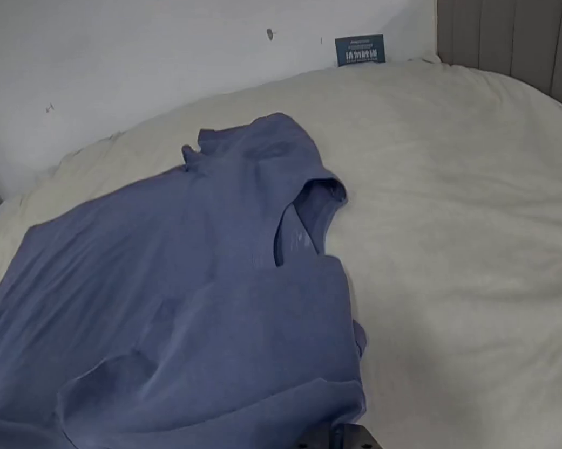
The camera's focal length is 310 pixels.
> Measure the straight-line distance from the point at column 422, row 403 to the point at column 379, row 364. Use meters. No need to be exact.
roughly 0.04 m
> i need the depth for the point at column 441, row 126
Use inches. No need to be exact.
roughly 16 in
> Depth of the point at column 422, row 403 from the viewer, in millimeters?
roughly 151 mm
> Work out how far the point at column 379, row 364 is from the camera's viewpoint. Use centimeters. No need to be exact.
roughly 18 cm
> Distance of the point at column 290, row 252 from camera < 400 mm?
yes
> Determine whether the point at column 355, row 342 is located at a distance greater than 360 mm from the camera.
no
